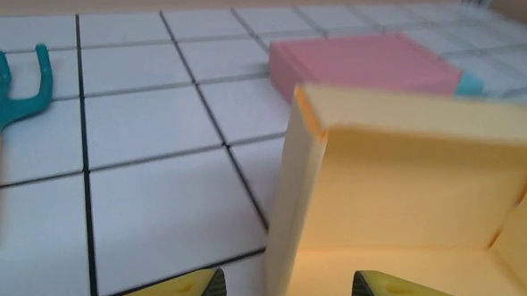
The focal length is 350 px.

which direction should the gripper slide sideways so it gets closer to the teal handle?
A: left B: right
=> A
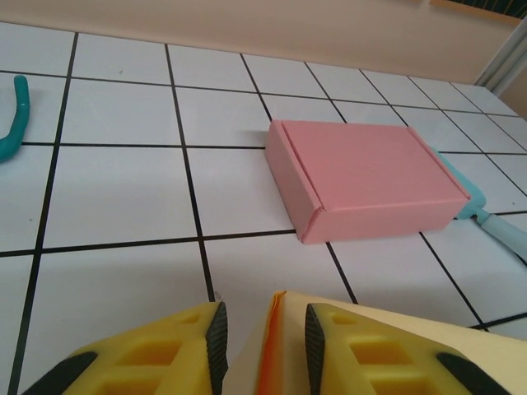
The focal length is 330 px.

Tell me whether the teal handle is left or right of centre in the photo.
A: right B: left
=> A
